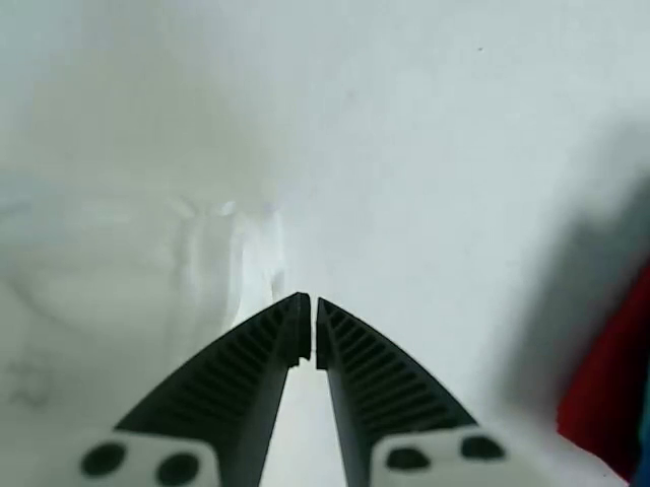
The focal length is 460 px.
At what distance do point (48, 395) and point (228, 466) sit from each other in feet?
0.480

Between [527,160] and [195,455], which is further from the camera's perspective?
[527,160]

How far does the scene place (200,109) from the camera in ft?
0.597

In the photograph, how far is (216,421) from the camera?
0.085 meters

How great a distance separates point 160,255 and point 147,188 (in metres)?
0.027

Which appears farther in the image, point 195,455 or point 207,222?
point 207,222

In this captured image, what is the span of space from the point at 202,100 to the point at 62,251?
0.081 meters

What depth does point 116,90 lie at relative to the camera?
0.181m

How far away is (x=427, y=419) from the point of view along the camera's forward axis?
0.085 meters

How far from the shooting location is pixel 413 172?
0.609 feet

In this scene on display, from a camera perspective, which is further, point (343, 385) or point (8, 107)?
point (8, 107)

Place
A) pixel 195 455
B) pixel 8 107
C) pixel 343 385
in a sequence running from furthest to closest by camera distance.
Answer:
1. pixel 8 107
2. pixel 343 385
3. pixel 195 455

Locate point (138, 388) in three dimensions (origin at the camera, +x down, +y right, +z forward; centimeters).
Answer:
(5.8, -7.9, 18.4)

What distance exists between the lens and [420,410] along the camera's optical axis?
88 millimetres

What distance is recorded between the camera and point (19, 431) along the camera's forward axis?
183 millimetres

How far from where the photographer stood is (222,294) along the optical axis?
0.184 metres

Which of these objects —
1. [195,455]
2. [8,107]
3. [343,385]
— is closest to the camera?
[195,455]

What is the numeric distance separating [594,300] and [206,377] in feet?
0.535

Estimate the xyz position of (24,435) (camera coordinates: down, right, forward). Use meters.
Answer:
(0.077, -0.125, 0.183)

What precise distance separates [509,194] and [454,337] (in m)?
0.063

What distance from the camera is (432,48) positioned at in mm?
184

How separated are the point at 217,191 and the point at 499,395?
14.2 centimetres

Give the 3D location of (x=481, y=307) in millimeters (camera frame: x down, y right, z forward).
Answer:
(26, 60, 188)
